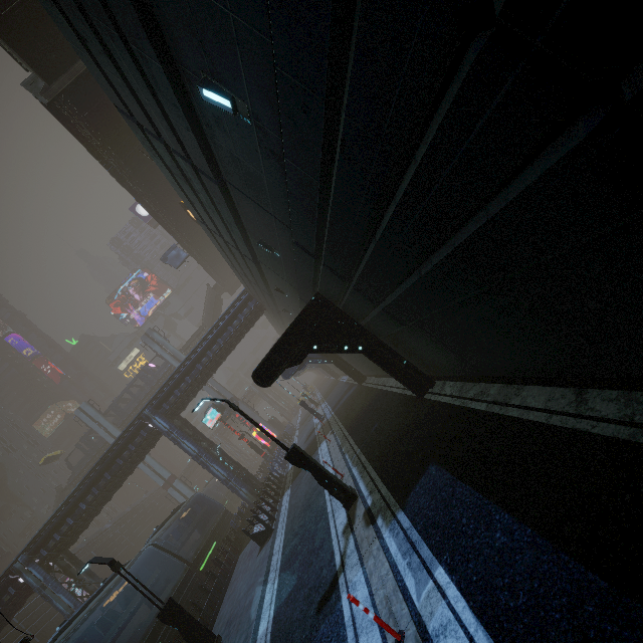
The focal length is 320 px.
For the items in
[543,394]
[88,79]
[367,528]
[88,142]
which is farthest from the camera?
[88,142]

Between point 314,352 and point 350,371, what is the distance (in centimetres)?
1240

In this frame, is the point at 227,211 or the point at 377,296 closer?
the point at 377,296

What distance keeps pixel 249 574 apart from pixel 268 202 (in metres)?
16.2

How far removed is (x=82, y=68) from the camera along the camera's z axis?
17.2 metres

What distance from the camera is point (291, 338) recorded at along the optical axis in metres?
10.6

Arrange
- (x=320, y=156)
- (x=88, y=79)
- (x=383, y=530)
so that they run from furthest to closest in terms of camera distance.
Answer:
(x=88, y=79) > (x=383, y=530) > (x=320, y=156)

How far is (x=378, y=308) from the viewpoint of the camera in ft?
27.5

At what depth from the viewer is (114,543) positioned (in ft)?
156

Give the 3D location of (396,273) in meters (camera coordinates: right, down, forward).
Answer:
(1.35, -0.86, 5.81)

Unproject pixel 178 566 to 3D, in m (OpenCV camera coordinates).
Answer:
(-8.06, 13.78, 18.11)

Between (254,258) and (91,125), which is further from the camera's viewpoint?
(91,125)

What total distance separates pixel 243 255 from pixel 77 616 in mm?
16668

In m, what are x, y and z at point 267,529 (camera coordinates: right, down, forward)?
(-2.73, 10.60, 16.34)

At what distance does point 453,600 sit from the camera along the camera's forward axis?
448 centimetres

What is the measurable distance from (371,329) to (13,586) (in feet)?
110

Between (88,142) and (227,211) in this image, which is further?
(88,142)

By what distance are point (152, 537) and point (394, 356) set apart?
20057 millimetres

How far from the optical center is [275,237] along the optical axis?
9.64 m

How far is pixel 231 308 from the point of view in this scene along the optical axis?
27.4 m

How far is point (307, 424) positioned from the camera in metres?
35.4

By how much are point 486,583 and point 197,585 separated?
19455 mm

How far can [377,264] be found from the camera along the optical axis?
602cm
